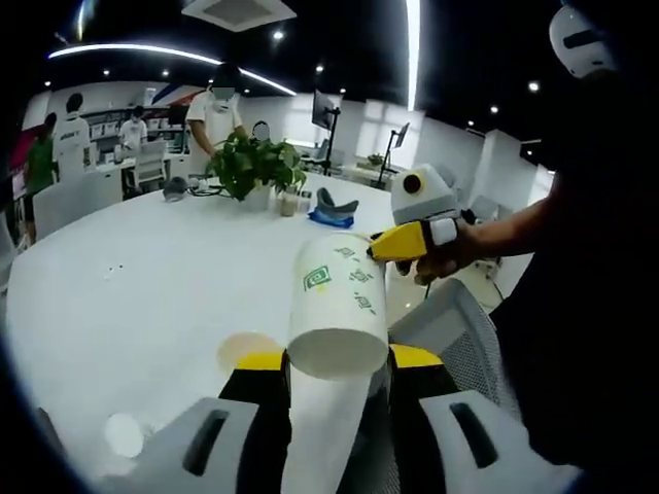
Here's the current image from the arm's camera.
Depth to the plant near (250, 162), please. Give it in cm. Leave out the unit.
68.5

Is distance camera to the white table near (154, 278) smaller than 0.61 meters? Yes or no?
Yes

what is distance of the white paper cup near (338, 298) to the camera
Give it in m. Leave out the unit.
0.108

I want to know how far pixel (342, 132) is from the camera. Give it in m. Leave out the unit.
5.041

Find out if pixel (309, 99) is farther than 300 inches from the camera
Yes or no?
No

